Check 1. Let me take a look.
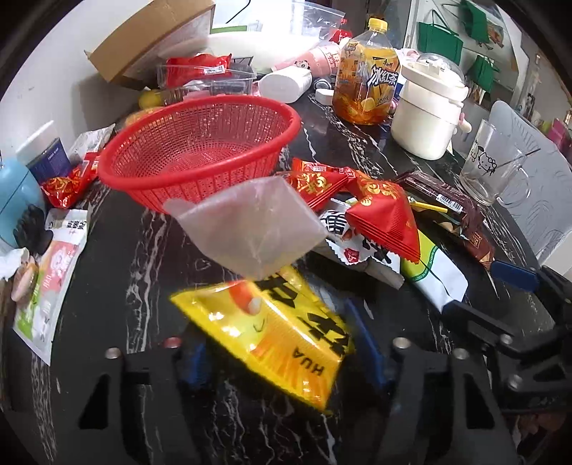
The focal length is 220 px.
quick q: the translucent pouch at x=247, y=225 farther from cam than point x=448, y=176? no
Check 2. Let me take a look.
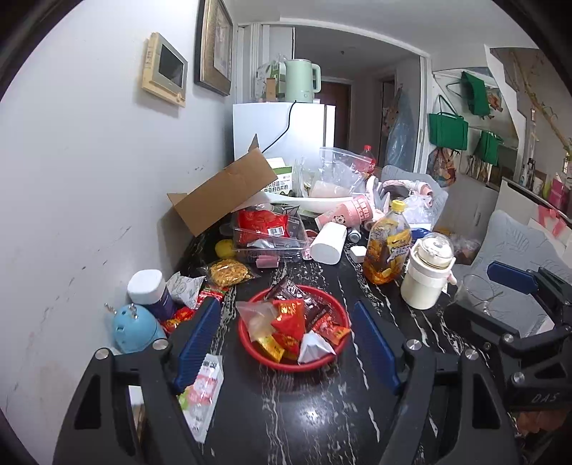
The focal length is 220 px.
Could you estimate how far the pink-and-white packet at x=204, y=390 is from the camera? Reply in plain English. Maybe 26.4 centimeters.
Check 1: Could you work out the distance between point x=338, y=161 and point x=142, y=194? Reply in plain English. Straight line: 19.8 centimeters.
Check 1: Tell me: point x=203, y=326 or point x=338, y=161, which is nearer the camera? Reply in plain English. The nearer one is point x=203, y=326.
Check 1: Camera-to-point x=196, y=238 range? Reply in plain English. 7.5 centimeters, roughly.
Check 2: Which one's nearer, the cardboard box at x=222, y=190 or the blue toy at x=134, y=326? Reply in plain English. The blue toy is closer to the camera.
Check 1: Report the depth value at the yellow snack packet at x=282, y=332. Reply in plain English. Maybe 8.6 centimeters.
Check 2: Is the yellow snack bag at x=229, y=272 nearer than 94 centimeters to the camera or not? yes
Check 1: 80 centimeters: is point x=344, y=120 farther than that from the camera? no
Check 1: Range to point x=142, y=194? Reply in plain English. Close to 11.8 centimeters.
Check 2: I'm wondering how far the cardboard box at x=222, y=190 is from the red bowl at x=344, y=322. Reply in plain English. The distance is about 35.6 centimeters.
